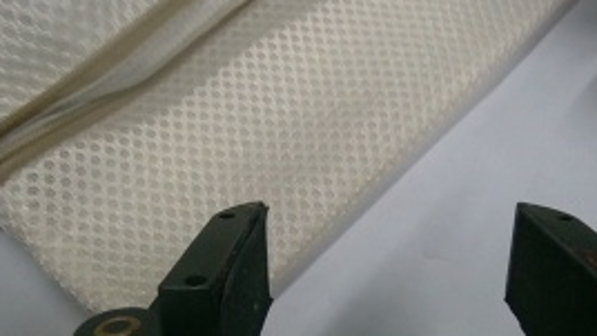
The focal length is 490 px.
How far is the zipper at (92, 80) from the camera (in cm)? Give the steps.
Real size: about 1.5 cm
Opposite edges: (79, 64), (114, 107)
Apparent size = sqrt((114 - 79)^2 + (107 - 64)^2) = 55 px
Depth = focal length * real size / apparent size = 490 * 1.5 / 55 = 13.4 cm
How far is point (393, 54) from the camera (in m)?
0.166
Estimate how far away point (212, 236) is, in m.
0.082
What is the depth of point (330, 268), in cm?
14.4
